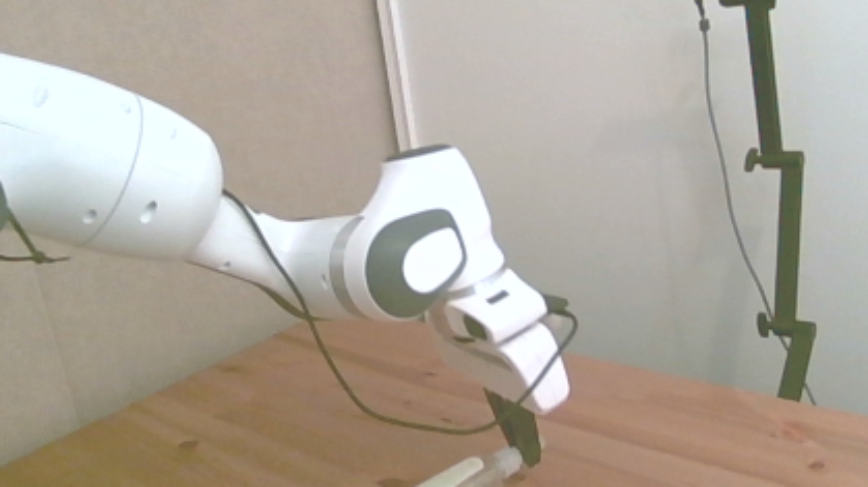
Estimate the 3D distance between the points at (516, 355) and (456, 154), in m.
0.19
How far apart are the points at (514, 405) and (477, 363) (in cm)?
5.5
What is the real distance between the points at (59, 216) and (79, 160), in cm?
3.9
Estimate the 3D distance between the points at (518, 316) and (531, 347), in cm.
3.0
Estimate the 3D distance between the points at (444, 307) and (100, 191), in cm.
35.2
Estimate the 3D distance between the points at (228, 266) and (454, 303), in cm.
20.5
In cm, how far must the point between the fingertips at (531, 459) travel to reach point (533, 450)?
1.9
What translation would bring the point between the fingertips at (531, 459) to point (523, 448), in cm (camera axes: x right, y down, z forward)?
-1.0, -1.7, -2.2
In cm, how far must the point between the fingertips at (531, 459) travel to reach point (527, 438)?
3.6
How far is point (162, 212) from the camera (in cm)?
51.8
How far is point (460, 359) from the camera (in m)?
0.85
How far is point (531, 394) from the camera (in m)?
0.72
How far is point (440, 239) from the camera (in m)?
0.69
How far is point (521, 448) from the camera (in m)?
0.83
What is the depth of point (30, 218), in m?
0.48
